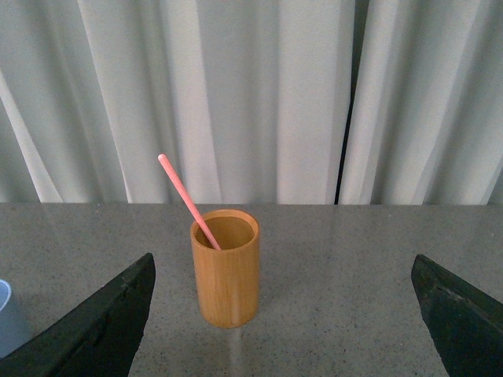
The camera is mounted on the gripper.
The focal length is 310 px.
(1) Looking at the picture, what's the actual width of the holder in mm? Reply in plain English.
Solution: Something like 73 mm.
(2) Give the depth of the holder relative to the camera. (in mm) Reply in plain English.
Solution: I'd estimate 335 mm.
(3) How long is the holder, as best you can tell in mm? Reply in plain English.
Solution: Estimated 146 mm.
